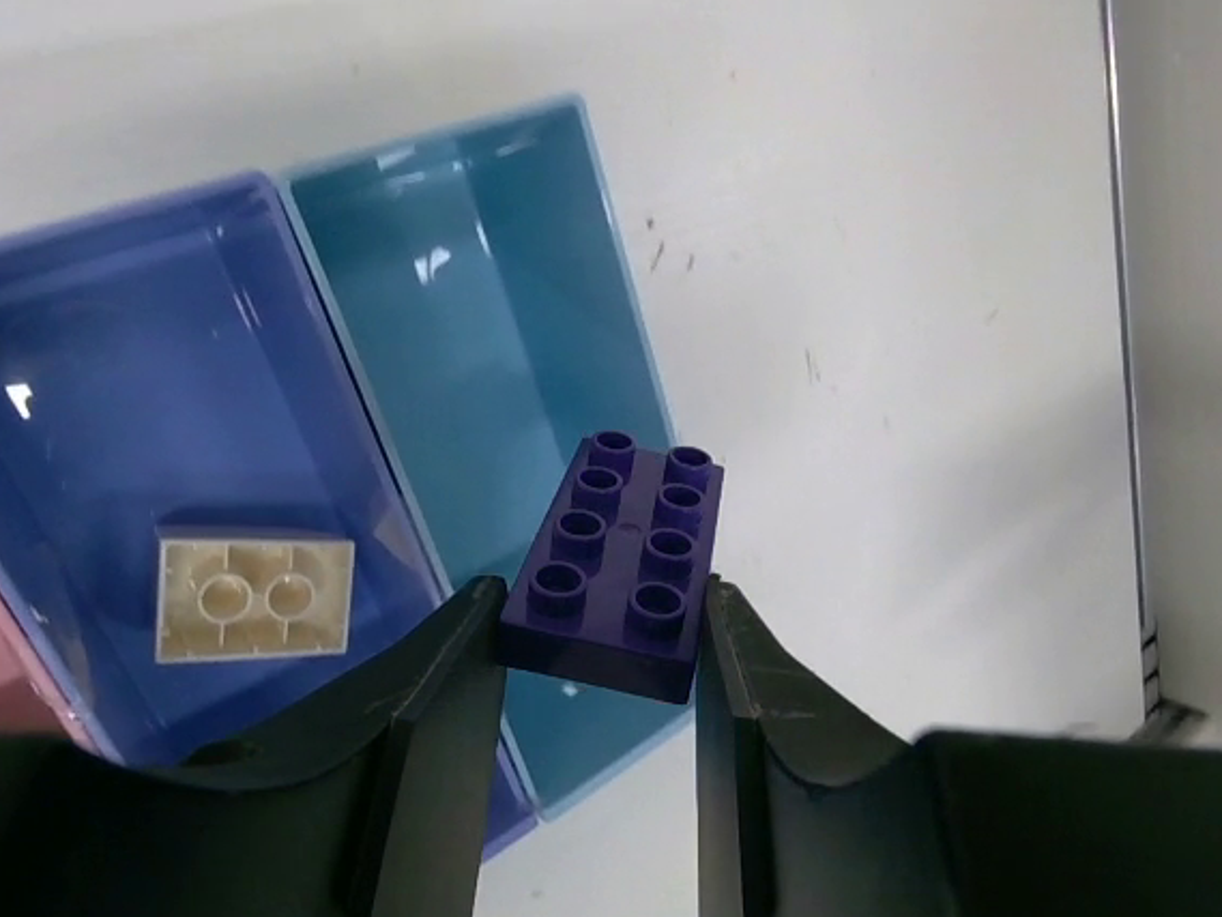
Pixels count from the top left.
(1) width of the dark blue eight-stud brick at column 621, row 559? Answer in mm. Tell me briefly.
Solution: 31 millimeters
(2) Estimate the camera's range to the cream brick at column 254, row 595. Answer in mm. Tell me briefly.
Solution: It's 217 millimeters away.
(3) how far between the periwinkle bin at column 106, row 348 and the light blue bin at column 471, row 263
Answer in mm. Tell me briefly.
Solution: roughly 102 millimeters
